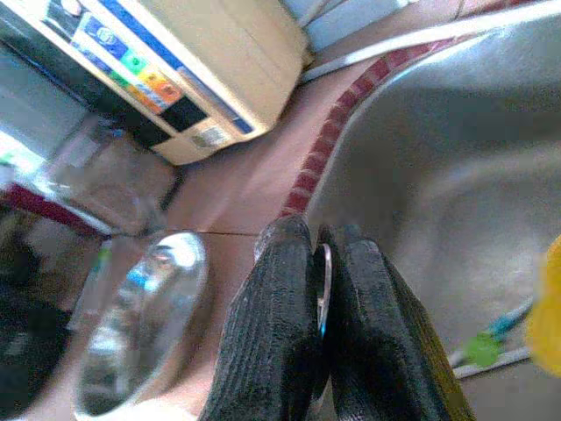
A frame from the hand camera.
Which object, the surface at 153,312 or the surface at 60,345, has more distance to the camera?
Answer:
The surface at 60,345.
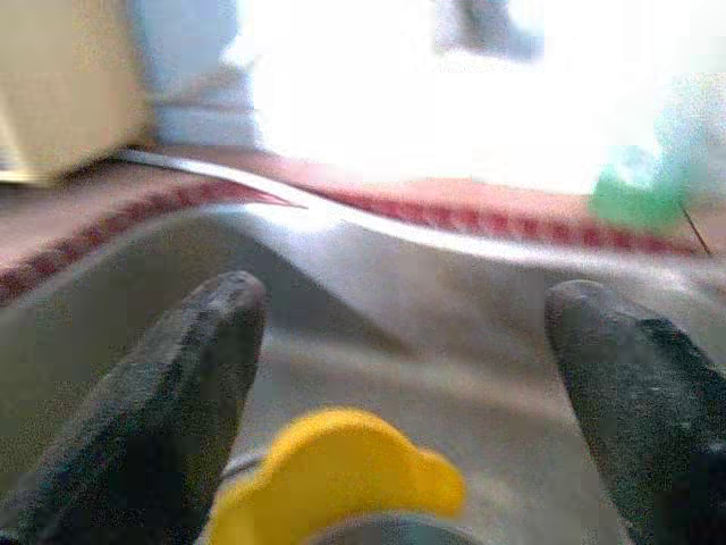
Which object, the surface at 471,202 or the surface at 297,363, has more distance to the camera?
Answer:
The surface at 297,363.
